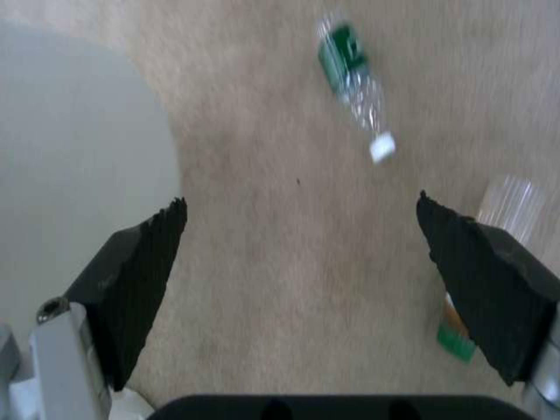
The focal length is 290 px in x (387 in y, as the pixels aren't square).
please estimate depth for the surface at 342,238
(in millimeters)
425 millimeters
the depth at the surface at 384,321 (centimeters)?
39.7 centimeters
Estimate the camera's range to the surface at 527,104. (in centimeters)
33.8 centimeters
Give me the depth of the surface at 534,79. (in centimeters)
33.6 centimeters
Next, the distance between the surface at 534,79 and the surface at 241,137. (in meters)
0.410 meters
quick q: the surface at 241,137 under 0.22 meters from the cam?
no
